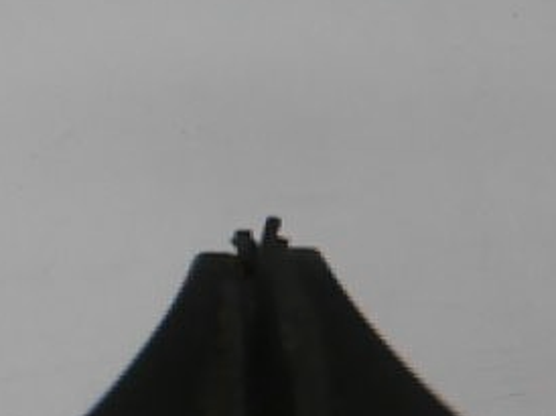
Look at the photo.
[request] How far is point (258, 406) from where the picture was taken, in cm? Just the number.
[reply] 10.8
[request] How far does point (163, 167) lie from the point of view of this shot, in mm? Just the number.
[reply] 375
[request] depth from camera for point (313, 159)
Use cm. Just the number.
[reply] 38.3
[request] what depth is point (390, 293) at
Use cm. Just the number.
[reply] 35.7
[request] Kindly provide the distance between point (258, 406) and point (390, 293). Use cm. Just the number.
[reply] 25.3
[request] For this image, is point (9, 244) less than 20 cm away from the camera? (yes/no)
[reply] No.
